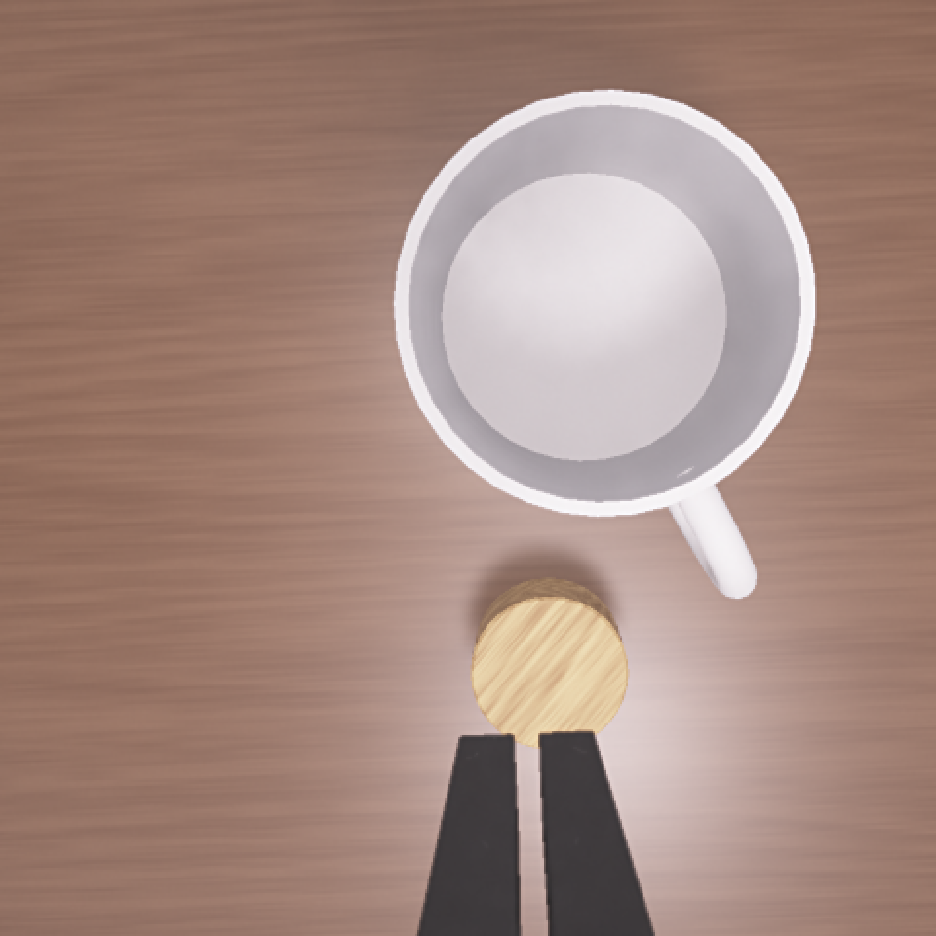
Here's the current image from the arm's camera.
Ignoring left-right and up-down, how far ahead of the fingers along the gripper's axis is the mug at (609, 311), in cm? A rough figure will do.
roughly 17 centimetres
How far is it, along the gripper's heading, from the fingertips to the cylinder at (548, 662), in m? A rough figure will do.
roughly 0.14 metres
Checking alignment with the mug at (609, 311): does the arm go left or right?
right
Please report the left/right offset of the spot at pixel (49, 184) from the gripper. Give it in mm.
left 140 millimetres
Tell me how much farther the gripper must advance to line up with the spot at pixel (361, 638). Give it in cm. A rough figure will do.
roughly 17 centimetres
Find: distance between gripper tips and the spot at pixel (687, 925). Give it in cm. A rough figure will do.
roughly 22 centimetres
